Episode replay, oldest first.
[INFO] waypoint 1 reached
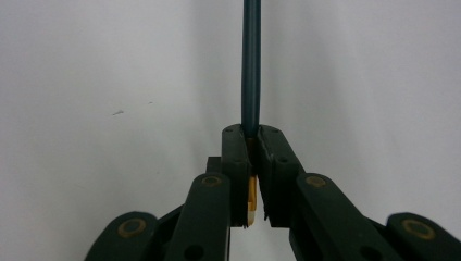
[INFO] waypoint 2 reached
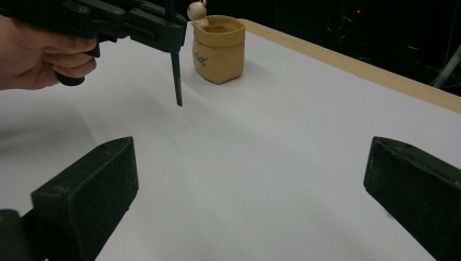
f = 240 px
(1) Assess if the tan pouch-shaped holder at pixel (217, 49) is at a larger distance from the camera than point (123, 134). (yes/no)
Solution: yes
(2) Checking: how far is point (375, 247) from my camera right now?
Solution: 17.7 cm
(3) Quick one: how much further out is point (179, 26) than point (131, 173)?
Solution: 9.4 cm
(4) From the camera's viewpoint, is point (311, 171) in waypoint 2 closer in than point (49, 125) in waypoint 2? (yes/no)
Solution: yes
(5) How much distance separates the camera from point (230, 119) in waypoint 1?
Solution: 14.1 cm
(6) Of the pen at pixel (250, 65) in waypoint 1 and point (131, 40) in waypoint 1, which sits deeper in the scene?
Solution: point (131, 40) in waypoint 1
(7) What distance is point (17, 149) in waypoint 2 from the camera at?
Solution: 25.7 cm
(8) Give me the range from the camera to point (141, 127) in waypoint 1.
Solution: 13.6 cm
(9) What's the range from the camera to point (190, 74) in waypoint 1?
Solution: 13.4 cm
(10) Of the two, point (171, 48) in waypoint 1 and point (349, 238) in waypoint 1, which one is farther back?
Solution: point (171, 48) in waypoint 1
